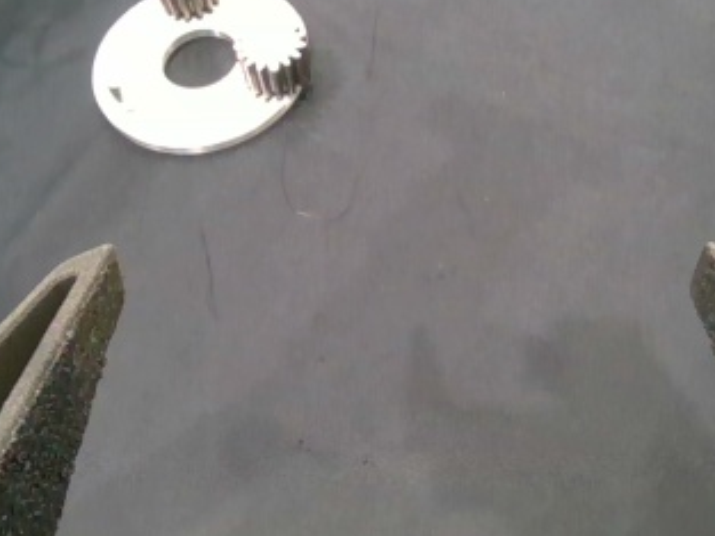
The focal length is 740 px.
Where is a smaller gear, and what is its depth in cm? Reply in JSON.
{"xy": [270, 51], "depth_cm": 42.8}
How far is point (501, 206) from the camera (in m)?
0.41
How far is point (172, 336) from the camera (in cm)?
39.1
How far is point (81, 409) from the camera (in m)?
0.11
